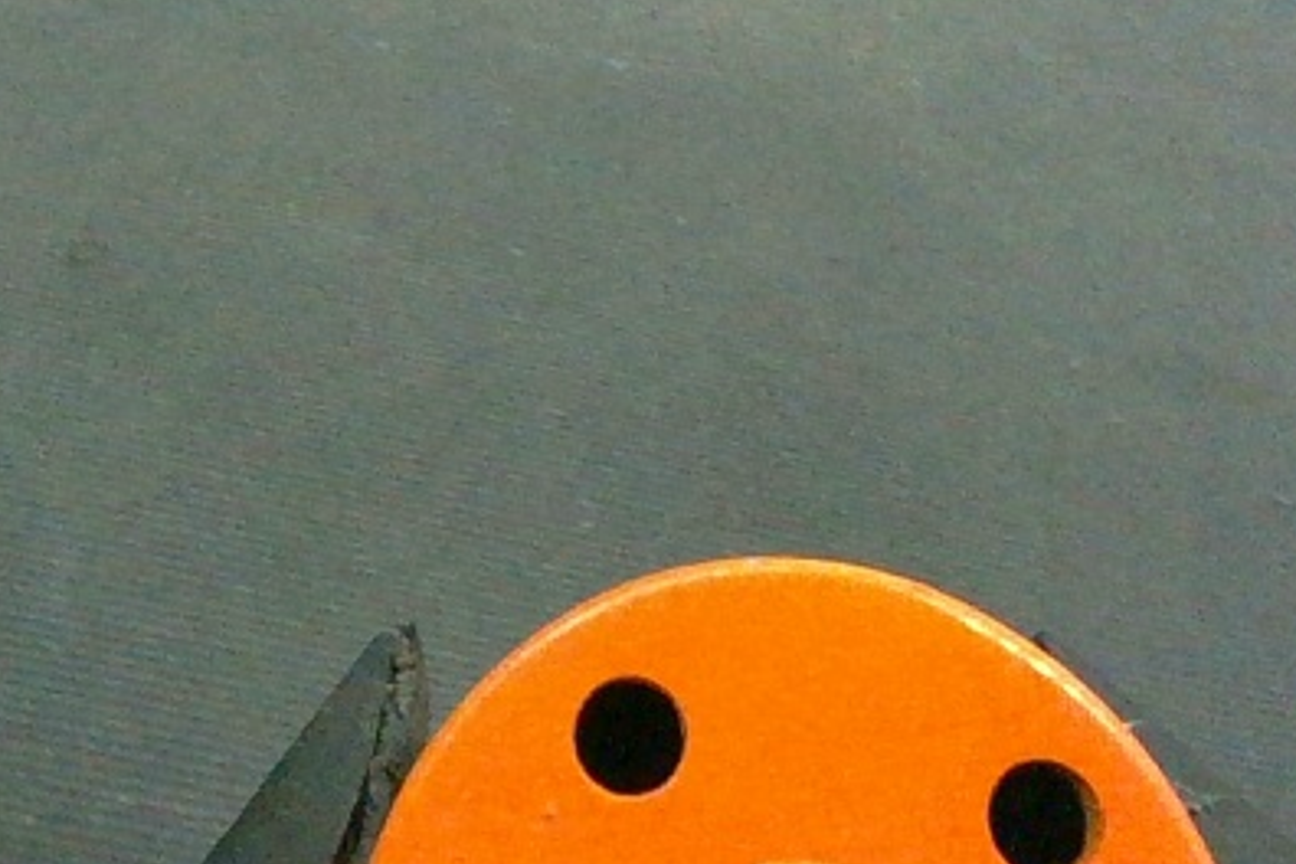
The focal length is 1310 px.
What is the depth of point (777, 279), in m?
0.34
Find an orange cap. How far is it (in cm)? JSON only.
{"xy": [806, 849], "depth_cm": 6.6}
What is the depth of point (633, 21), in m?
0.41
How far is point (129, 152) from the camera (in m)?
0.33
